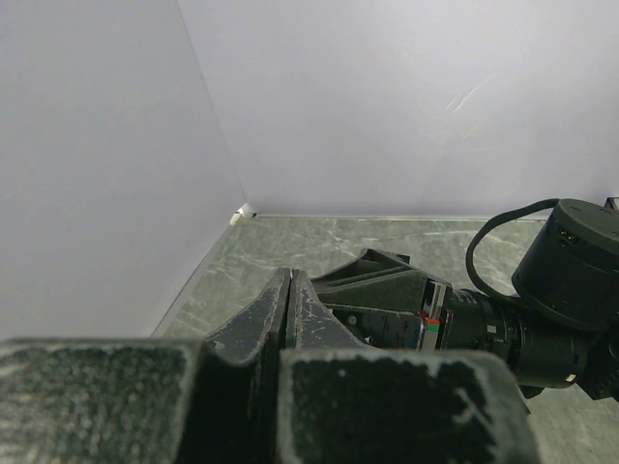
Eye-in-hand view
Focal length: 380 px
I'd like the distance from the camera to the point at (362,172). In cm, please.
Depth: 75.5 centimetres.
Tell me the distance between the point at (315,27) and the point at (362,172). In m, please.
It's about 0.275 metres.
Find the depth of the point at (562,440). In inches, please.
15.4 inches or so.
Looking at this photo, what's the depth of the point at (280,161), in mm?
794 millimetres from the camera.
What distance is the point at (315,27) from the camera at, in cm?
About 60.8 centimetres from the camera.
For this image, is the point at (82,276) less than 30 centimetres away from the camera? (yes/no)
No
